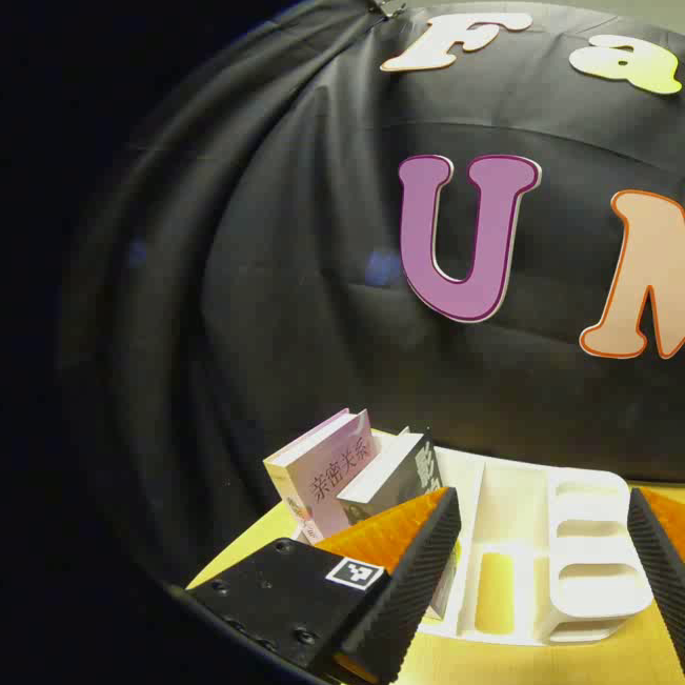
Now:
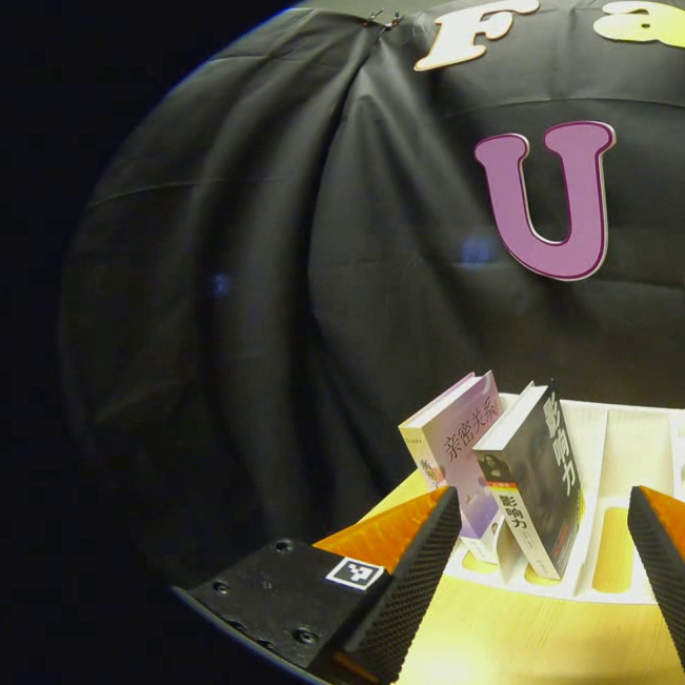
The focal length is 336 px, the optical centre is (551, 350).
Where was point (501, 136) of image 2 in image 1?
[429, 156]
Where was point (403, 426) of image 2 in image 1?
[268, 461]
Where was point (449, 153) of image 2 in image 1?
[376, 164]
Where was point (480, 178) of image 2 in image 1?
[397, 197]
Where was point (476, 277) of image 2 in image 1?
[370, 301]
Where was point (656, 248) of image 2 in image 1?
[556, 300]
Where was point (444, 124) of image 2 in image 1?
[381, 133]
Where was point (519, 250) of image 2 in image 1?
[417, 282]
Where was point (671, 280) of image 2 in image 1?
[566, 334]
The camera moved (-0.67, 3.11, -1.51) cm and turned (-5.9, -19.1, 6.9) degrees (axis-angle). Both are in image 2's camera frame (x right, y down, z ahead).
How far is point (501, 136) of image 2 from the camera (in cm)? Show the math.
Match in image 1: (429, 156)
Lens distortion: too large to triangulate
Depth by eye ≈ 47.5 cm
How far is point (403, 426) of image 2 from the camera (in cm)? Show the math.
Match in image 1: (268, 461)
Lens distortion: too large to triangulate
Depth by eye ≈ 28.3 cm
